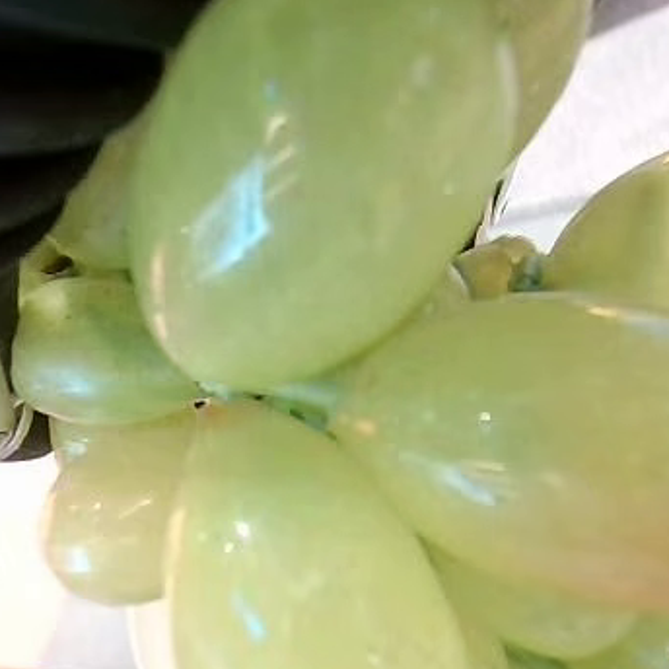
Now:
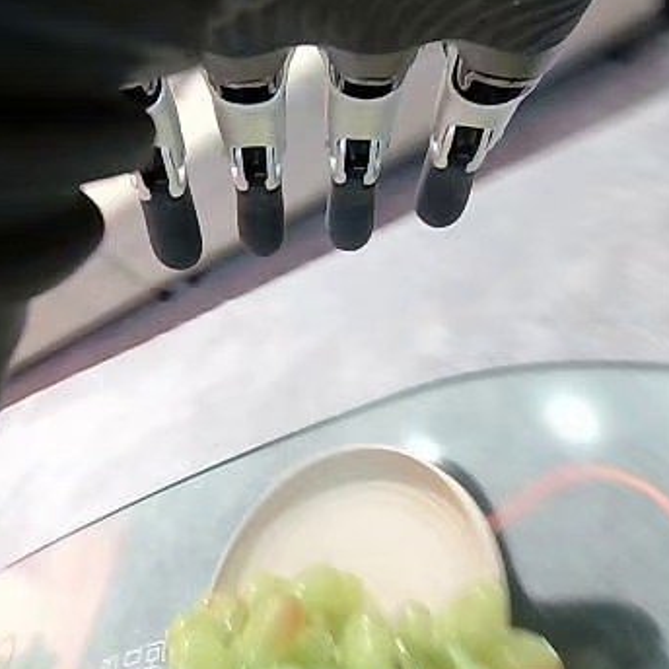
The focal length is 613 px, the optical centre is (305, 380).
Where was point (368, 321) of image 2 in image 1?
hidden
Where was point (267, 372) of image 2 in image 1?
hidden
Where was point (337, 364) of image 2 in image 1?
hidden
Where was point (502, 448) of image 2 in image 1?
hidden
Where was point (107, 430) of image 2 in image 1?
hidden
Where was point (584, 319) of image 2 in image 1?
hidden
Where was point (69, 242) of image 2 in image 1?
on the gripper
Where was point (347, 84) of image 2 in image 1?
on the gripper
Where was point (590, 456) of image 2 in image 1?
out of view
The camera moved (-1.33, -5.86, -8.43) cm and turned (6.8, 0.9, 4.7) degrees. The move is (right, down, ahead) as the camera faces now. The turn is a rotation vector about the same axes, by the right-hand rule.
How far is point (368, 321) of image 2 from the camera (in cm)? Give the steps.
In image 1: hidden, so can't triangulate
Depth by eye ≈ 108.3 cm
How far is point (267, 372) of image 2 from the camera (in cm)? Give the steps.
In image 1: hidden, so can't triangulate
Depth by eye ≈ 116.5 cm
